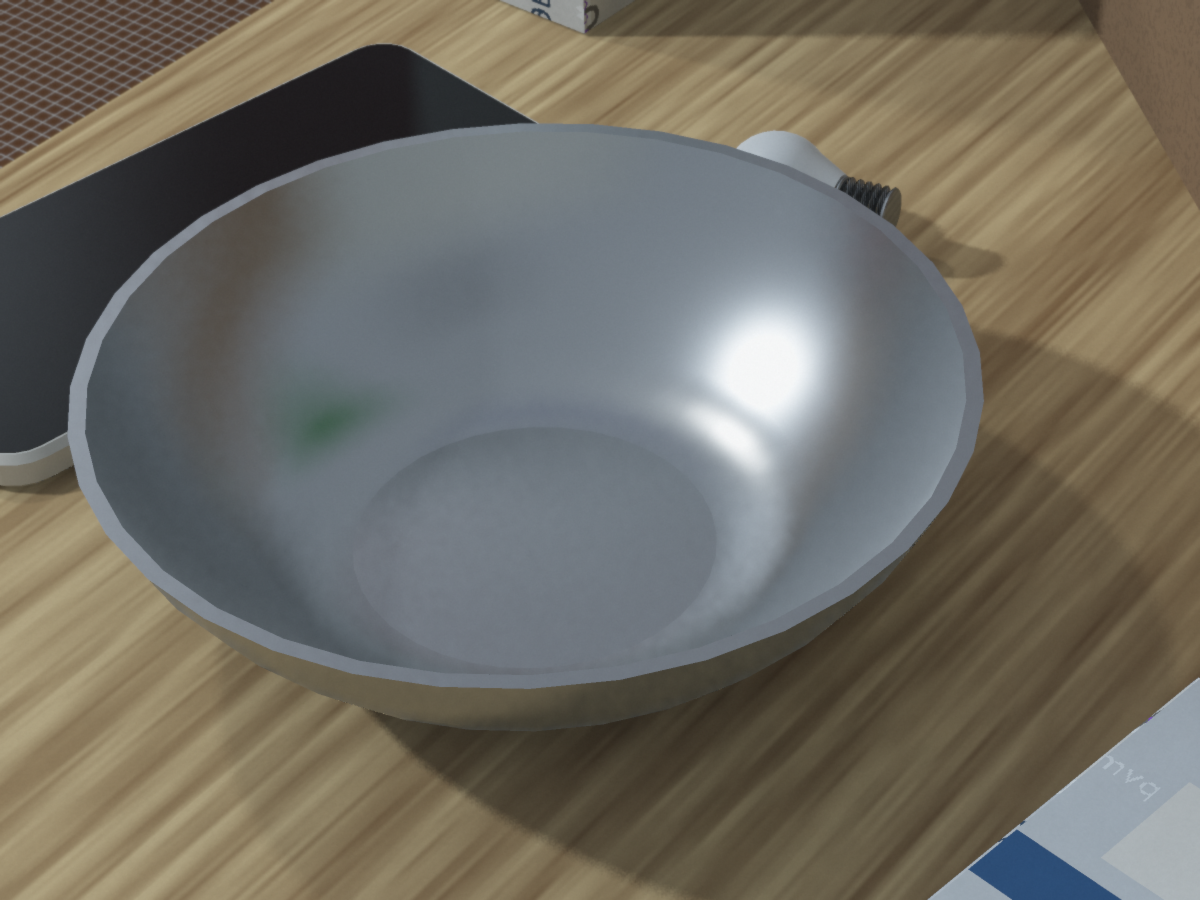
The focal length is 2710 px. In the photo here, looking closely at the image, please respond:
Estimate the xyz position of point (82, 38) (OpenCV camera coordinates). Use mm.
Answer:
(-395, -314, 2070)

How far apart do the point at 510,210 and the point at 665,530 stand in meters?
0.078

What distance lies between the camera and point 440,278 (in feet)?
1.760

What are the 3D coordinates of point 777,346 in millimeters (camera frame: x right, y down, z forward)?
(34, -20, 521)

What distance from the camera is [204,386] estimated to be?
1.661ft

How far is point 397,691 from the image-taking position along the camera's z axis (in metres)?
0.421

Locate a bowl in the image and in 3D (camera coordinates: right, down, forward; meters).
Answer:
[526,420], at (-0.014, -0.006, 0.528)

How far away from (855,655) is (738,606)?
0.023 metres

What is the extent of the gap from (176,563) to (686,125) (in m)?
0.200

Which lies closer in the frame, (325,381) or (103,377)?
(103,377)

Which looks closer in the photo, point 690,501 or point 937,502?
point 937,502

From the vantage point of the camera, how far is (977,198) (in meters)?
0.591

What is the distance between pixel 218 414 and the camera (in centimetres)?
50.6

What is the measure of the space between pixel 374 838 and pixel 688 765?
5.5 centimetres

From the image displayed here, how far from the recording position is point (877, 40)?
0.643 m

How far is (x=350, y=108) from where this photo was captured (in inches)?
24.03

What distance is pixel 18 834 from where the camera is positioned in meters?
0.453

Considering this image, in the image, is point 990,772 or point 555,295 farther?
point 555,295
